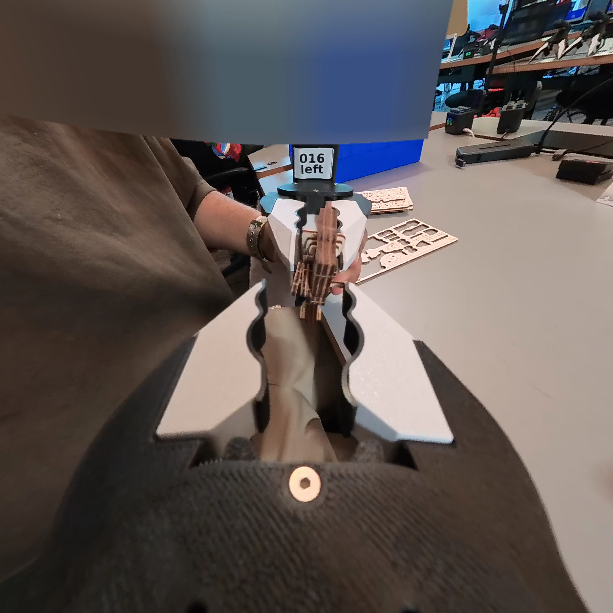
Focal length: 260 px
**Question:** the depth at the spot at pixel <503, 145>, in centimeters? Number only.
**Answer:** 54.6

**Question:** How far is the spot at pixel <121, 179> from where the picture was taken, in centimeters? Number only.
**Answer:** 20.7

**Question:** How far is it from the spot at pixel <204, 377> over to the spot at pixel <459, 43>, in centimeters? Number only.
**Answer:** 366.5

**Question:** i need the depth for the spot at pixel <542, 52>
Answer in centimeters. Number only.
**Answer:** 155.1

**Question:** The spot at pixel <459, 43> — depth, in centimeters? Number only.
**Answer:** 238.2

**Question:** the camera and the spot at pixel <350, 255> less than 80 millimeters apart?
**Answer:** no

